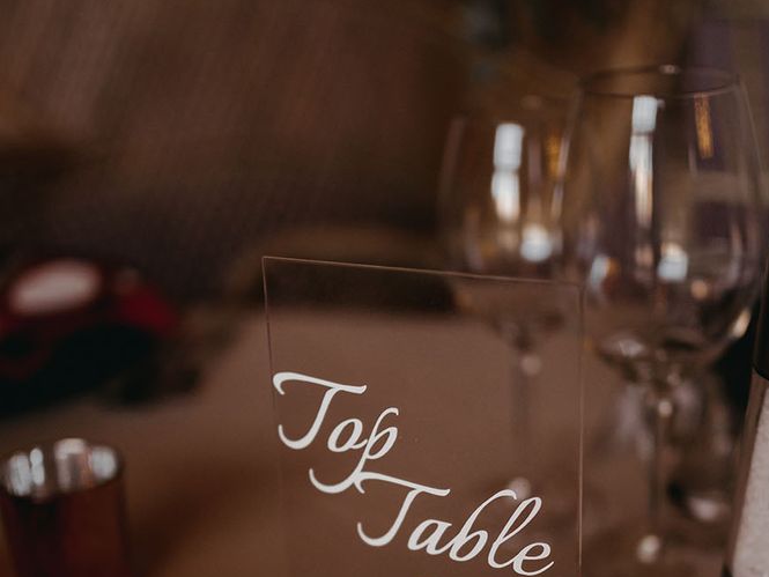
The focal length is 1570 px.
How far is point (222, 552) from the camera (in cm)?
67.4
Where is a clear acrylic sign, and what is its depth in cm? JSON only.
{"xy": [434, 487], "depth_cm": 54.0}
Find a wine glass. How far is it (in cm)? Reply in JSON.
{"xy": [662, 279], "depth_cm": 63.0}
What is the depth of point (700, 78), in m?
0.62
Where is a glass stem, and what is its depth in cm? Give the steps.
Position in the image: (658, 461)
Endpoints: (651, 556), (660, 385)
Size in the image = √((660 − 651)² + (556 − 385)²) = 171 px
True size ≈ 7.2 cm
Depth = focal length × true size / size in the image = 1570 × 7.2 / 171 = 66.1 cm
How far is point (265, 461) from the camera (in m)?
0.75
